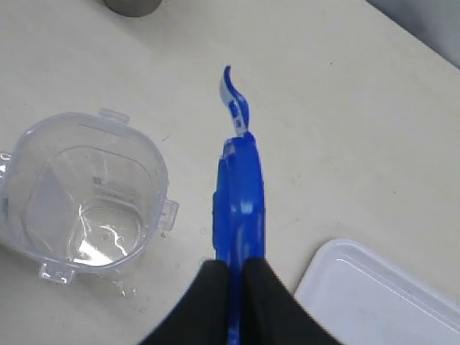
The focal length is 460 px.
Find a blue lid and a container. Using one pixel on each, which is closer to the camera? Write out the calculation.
Blue lid: at (238, 199), depth ≈ 12.4 cm
Container: at (83, 203), depth ≈ 36.8 cm
Depths: 12.4 < 36.8
Closer: blue lid
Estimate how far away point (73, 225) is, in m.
0.373
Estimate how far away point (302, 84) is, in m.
0.459
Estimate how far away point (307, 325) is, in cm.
8.2
